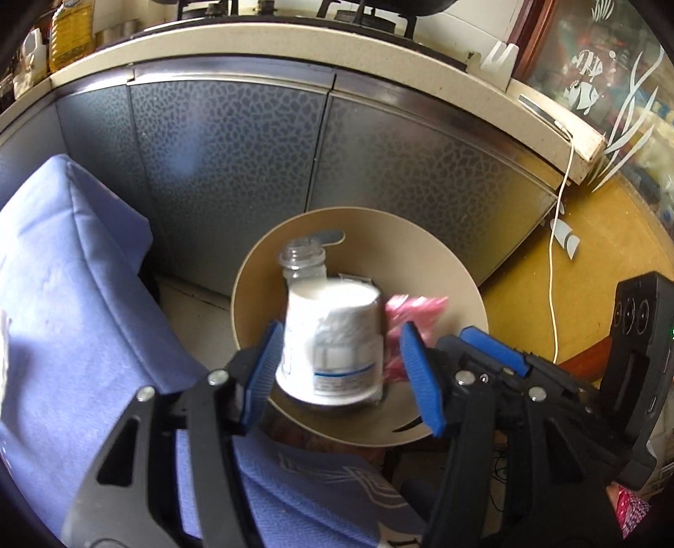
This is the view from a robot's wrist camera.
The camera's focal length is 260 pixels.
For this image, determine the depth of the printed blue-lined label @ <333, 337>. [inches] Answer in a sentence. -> Looking through the camera, the printed blue-lined label @ <333, 337> is about 5.9 in away.
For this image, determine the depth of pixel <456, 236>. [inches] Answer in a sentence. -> Looking through the camera, pixel <456, 236> is about 15.6 in away.
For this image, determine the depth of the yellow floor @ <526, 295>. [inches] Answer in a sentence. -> Looking through the camera, the yellow floor @ <526, 295> is about 14.5 in away.
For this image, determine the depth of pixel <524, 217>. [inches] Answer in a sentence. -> Looking through the camera, pixel <524, 217> is about 13.1 in away.
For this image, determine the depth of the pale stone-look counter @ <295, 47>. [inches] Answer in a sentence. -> Looking through the camera, the pale stone-look counter @ <295, 47> is about 8.2 in away.
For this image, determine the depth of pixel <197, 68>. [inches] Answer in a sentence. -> Looking through the camera, pixel <197, 68> is about 9.6 in away.
